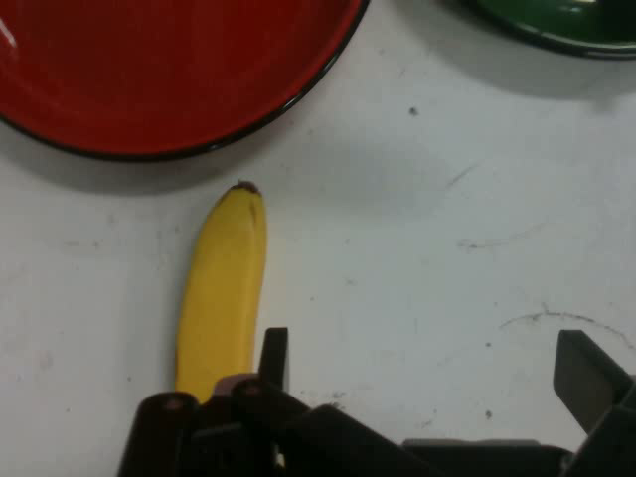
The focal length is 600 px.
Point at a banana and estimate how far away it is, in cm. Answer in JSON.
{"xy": [220, 307], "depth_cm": 28.8}
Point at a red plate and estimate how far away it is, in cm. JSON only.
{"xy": [106, 79], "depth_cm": 31.9}
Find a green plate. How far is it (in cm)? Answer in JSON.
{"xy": [597, 29], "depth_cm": 29.4}
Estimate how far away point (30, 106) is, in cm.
30.6
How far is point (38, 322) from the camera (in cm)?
32.6
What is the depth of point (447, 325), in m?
0.31
